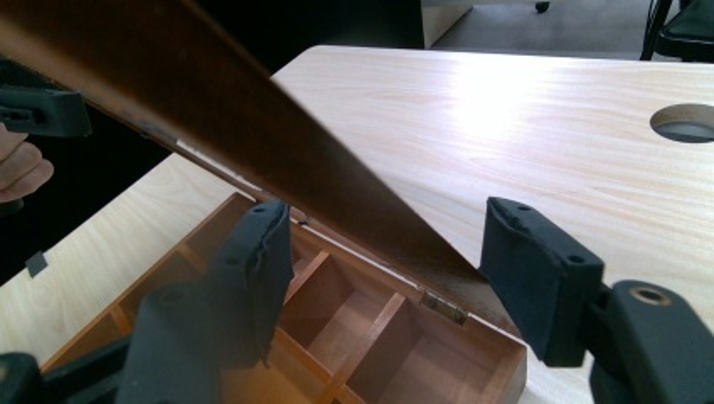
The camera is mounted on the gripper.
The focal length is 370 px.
the spot at (586, 175) compared to the spot at (292, 79), nearer	The spot at (586, 175)
the spot at (357, 356) compared to the spot at (433, 39), nearer	The spot at (357, 356)
the spot at (625, 22) compared to the spot at (415, 384), nearer	The spot at (415, 384)
the spot at (366, 381) camera range	199 mm
